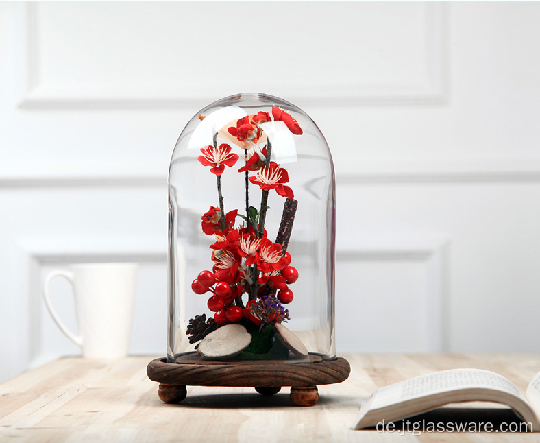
Operator: The pinecone near [200, 328] is less than 500 millimeters from camera, true?
(A) Yes
(B) No
Robot: (B)
Operator: If you measured from the camera, would the dark brown wood stand near [248, 376] or point [195, 28] be closer?
(A) the dark brown wood stand near [248, 376]
(B) point [195, 28]
Robot: (A)
Operator: Give the depth of the glass dome near [251, 231] relative to the camera.
(A) 745 millimeters
(B) 139 millimeters
(C) 243 millimeters
(D) 426 millimeters
Robot: (A)
Operator: Measure the flower arrangement near [248, 241] to the glass dome near [251, 231], straight line.
Robot: 15 millimeters
Operator: How far away does the white mug near [99, 306] sit from the point where this was shot?
(A) 1068 millimeters
(B) 2272 millimeters
(C) 236 millimeters
(D) 502 millimeters
Robot: (A)
Operator: How much more distant than the flower arrangement near [248, 241] is point [430, 97]?
(A) 267 millimeters
(B) 1822 millimeters
(C) 507 millimeters
(D) 961 millimeters
Robot: (C)
Operator: Give me the depth of point [68, 156].
(A) 1257 millimeters
(B) 1920 millimeters
(C) 538 millimeters
(D) 823 millimeters
Robot: (A)
